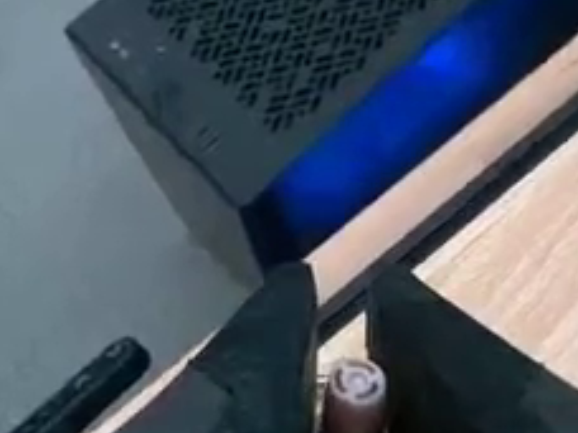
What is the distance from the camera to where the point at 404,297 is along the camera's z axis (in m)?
0.095

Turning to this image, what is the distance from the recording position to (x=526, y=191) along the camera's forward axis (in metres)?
0.232

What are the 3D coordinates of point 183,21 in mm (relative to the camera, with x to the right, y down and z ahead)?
(-94, -174, 721)

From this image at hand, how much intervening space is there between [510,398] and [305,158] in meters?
0.613

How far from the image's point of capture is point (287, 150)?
67.6cm

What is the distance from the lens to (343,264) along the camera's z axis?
371 millimetres

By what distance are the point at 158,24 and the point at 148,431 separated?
0.693 metres

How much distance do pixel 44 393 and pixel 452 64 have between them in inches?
30.25

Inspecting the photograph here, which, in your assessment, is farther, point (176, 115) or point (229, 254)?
point (229, 254)

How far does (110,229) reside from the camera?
1.257 m

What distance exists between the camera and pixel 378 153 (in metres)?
0.789

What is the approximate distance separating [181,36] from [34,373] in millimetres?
677

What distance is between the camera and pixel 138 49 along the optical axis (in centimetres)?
71.5

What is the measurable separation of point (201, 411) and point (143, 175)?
1236mm

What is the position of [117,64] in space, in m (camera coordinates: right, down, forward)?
(-0.151, -0.134, 0.712)

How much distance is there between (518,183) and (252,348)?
170 millimetres

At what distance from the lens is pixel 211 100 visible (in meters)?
0.695

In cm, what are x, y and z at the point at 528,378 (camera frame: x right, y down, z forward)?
(2.1, 1.4, 7.4)

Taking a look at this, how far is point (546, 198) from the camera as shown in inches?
9.10
